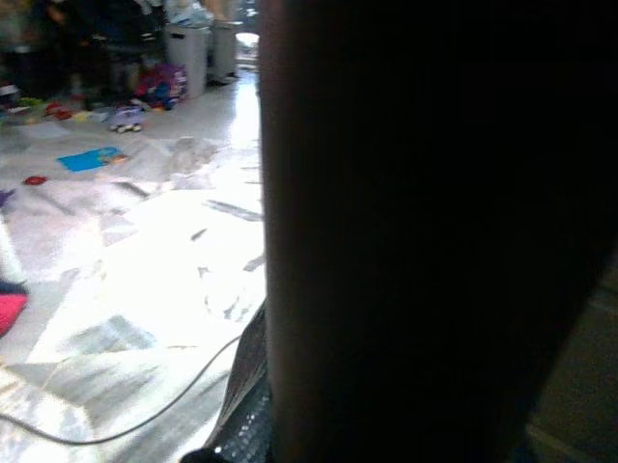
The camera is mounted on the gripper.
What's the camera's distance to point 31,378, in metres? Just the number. 0.938
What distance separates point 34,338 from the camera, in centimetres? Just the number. 103.1
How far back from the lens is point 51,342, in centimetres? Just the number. 102.5
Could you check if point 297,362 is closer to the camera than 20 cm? Yes.
